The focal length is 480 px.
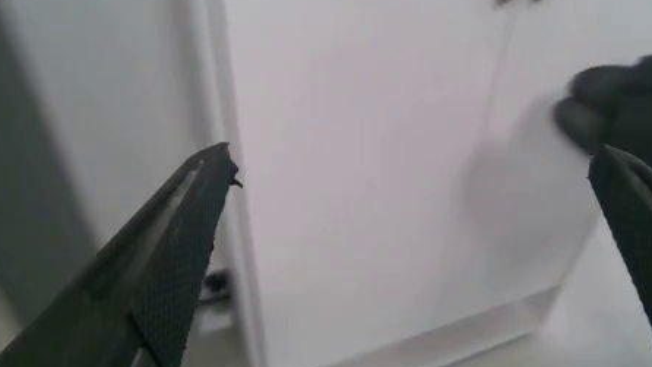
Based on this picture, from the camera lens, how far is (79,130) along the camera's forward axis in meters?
0.551

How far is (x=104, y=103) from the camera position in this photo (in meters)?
0.543

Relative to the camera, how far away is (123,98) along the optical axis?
0.548 metres

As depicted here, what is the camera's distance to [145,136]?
1.901 feet

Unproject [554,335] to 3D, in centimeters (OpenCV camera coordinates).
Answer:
(38.5, 25.7, 77.0)

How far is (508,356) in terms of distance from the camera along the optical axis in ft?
2.456

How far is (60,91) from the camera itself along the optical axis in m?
0.522

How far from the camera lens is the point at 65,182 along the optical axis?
0.579 metres

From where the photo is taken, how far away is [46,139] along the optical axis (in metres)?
0.541

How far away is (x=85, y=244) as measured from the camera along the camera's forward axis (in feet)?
2.103
